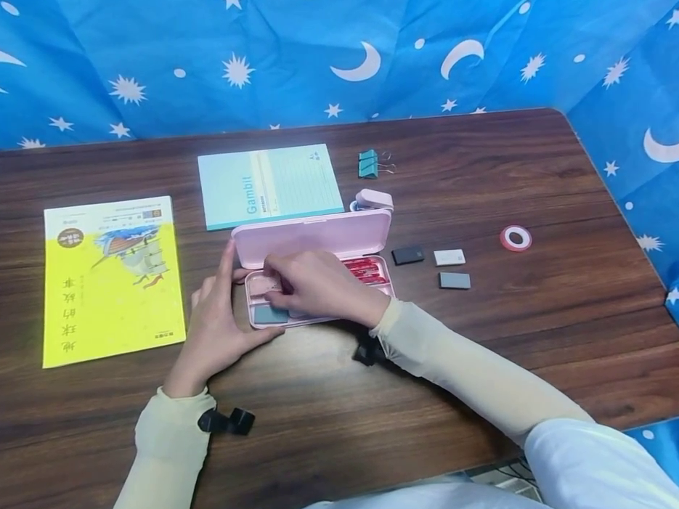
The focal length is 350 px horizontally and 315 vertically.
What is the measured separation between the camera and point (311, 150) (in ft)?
1.918

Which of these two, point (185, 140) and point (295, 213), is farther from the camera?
point (185, 140)

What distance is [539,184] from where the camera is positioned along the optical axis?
2.015ft

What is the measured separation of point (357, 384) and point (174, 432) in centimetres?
21.9

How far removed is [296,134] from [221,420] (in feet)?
1.627

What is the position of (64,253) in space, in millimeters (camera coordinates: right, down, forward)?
(-378, -2, 470)

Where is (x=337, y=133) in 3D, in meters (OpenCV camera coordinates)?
(-0.004, -0.235, 0.611)

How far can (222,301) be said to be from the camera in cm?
41.0

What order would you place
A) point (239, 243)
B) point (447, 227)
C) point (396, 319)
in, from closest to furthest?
point (396, 319)
point (239, 243)
point (447, 227)

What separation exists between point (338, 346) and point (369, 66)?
440 millimetres

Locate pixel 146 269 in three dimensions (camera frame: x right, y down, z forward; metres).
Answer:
(-0.266, 0.023, 0.474)

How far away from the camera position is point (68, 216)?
1.592ft

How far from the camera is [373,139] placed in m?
0.611

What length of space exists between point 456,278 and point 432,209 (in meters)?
0.131

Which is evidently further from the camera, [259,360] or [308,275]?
[259,360]

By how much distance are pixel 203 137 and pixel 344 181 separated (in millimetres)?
258

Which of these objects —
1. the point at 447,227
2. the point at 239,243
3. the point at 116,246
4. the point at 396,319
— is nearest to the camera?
the point at 396,319

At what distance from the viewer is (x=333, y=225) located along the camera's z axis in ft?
1.483

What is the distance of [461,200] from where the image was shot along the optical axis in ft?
1.906

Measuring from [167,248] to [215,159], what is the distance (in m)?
0.179

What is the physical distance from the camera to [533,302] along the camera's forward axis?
0.517m

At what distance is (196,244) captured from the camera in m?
0.504
